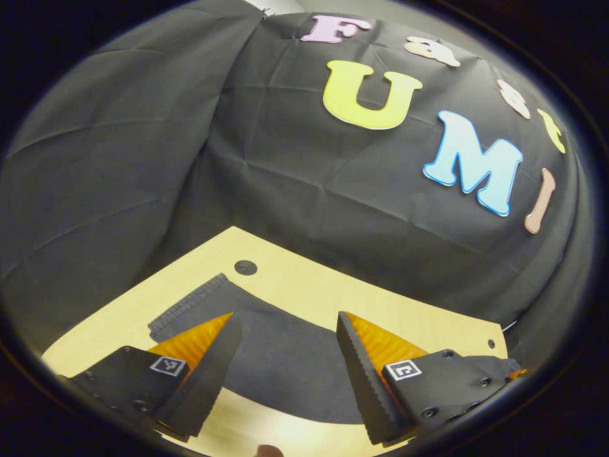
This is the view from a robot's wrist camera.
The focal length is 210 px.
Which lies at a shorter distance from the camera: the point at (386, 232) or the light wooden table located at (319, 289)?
Comparing the point at (386, 232) with the light wooden table located at (319, 289), the nearer to the camera is the light wooden table located at (319, 289).
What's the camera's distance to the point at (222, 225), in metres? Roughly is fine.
The estimated depth of the point at (222, 225) from the camera is 0.97 m.
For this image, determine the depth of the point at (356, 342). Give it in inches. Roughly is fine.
The camera sees the point at (356, 342) at a depth of 4 in.
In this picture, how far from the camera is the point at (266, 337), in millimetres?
The point at (266, 337) lies at roughly 311 mm from the camera.
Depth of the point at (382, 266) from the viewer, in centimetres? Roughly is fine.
In this image, the depth of the point at (382, 266) is roughly 68 cm.
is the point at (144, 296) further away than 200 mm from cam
Yes
